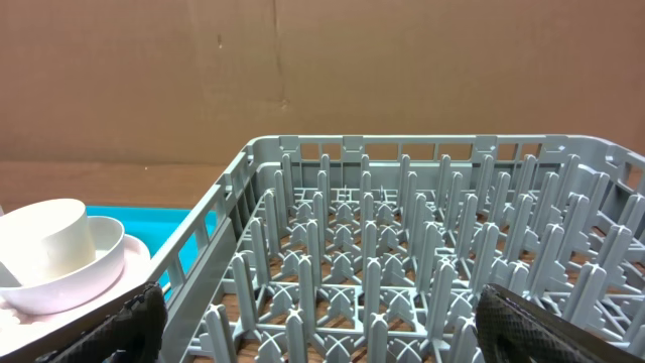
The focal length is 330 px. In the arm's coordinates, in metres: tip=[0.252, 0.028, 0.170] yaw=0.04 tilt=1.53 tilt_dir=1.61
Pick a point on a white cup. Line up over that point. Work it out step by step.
White cup: pixel (47, 248)
Where the gripper would land: below the picture
Error right in the picture ≈ -0.248 m
Error up in the picture ≈ 0.161 m
Picture right, in the arm's axes = (cos(yaw), sin(yaw)) = (cos(0.04), sin(0.04)) = (0.999, 0.040)
Picture up, in the arm's axes = (-sin(yaw), cos(yaw)) = (-0.040, 0.999)
Move = error right × picture right + error up × picture up = -0.248 × (0.999, 0.040) + 0.161 × (-0.040, 0.999) = (-0.254, 0.151) m
Target = tip + move = (0.252, 0.028) + (-0.254, 0.151) = (-0.002, 0.179) m
Distance to move = √((-0.254)² + 0.151²) = 0.295 m
Lined up already (within 0.02 m)? 0.295 ≥ 0.02, so no
